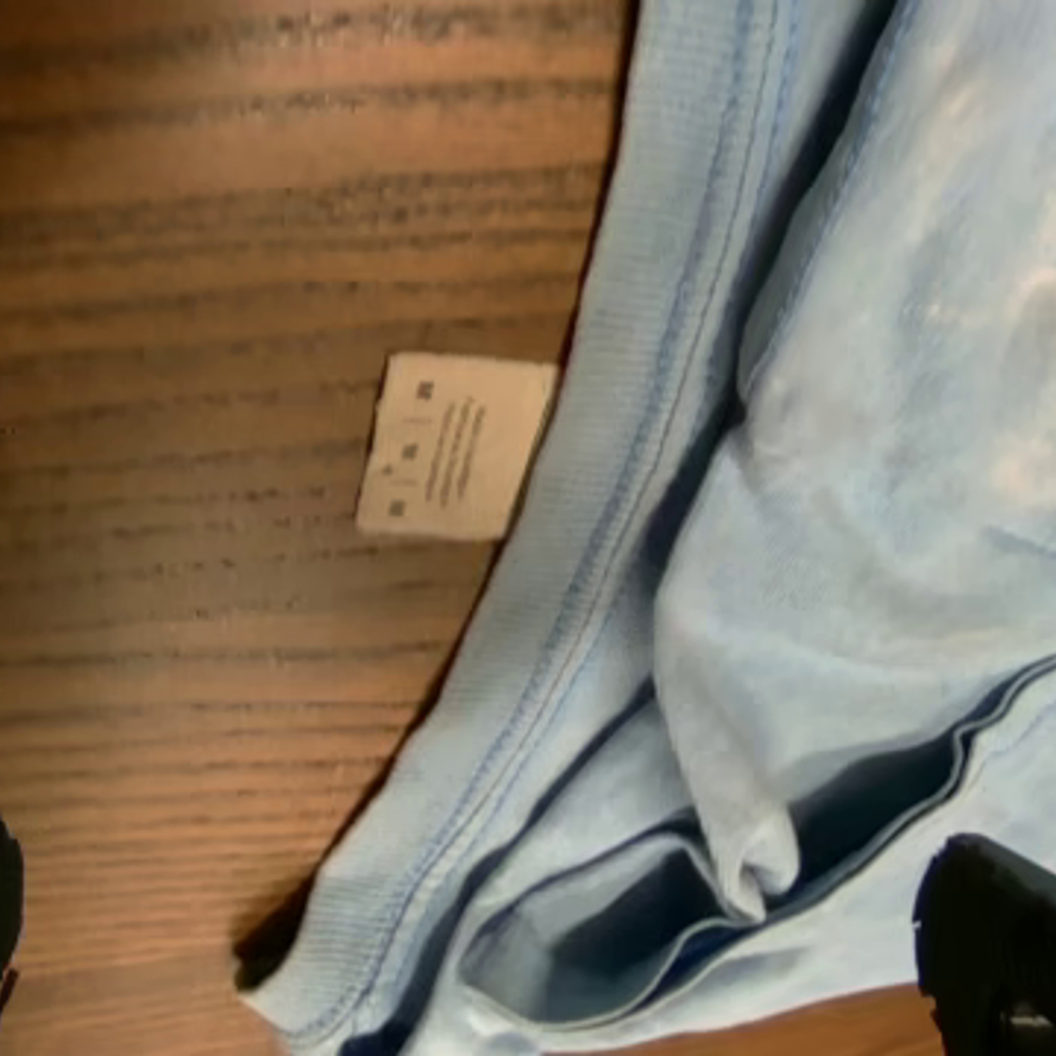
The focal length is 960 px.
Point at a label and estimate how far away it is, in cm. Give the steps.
Position in the image: (462, 409)
Edge pixels: (375, 432), (528, 461)
Size in pixels = √((528 − 375)² + (461 − 432)²) = 156 px
Physical size ≈ 2.2 cm
Distance from the camera = focal length × physical size / size in pixels = 960 × 2.2 / 156 = 13.5 cm
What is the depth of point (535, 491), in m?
0.14
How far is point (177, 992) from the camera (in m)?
0.17
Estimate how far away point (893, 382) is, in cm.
13.1
